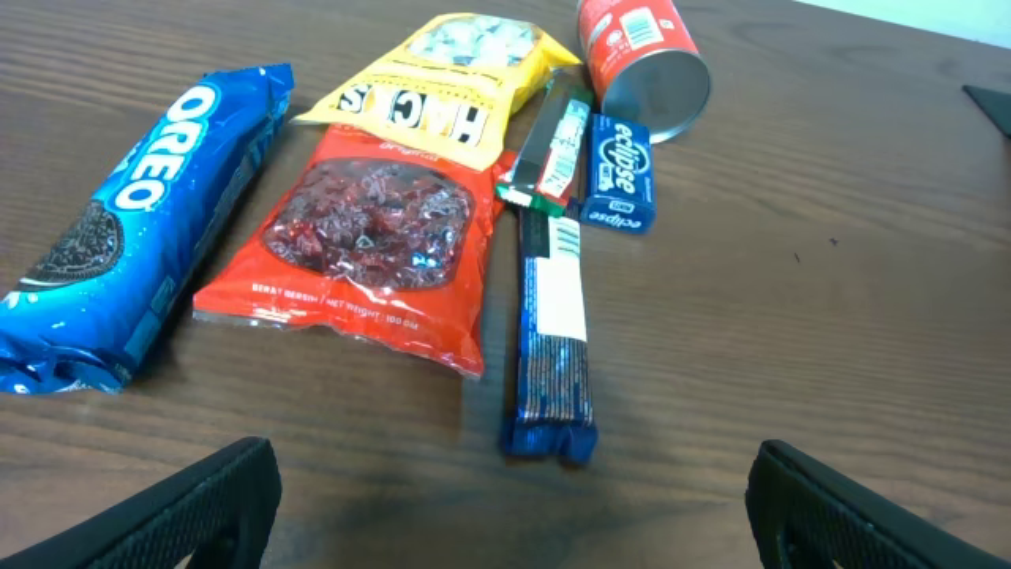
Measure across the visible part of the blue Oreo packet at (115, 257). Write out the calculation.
True span: about 16.0 cm
Edge pixels: (34, 393), (227, 72)
Span in pixels = sqrt((227 - 34)^2 + (393 - 72)^2) = 375 px
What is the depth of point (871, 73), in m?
0.480
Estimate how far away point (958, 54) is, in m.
0.550
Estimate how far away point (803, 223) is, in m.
0.329
